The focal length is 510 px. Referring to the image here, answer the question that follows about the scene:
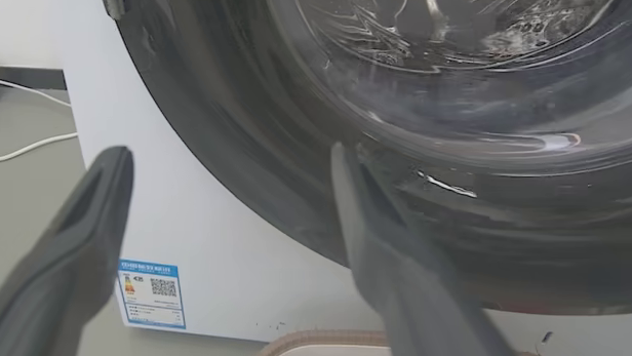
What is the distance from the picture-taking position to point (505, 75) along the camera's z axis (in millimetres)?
408

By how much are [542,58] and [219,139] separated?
0.257 m

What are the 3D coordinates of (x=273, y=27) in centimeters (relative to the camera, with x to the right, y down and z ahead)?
(-3.0, -10.8, 35.0)

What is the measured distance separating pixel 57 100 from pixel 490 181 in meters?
0.966

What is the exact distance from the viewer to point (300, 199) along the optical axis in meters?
0.403

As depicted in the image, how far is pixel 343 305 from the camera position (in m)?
0.539

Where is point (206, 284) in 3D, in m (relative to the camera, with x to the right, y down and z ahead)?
(-0.116, 0.111, 0.533)

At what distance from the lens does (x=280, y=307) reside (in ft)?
1.805

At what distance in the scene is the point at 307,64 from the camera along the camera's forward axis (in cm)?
37.8

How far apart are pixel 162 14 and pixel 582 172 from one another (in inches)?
12.33

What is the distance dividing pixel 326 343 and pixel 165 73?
276 millimetres

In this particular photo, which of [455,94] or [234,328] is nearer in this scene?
[455,94]

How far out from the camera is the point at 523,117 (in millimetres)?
407

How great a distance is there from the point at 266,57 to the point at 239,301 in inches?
11.63

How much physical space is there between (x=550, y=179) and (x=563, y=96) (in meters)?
0.067

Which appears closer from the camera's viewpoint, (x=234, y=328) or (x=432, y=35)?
(x=432, y=35)

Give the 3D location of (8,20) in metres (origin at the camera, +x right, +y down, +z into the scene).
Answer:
(-0.662, -0.338, 0.986)

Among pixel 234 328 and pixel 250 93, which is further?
pixel 234 328

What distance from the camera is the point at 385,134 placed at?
0.400m

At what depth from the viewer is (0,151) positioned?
0.902 metres

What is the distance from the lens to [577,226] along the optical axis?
1.286ft
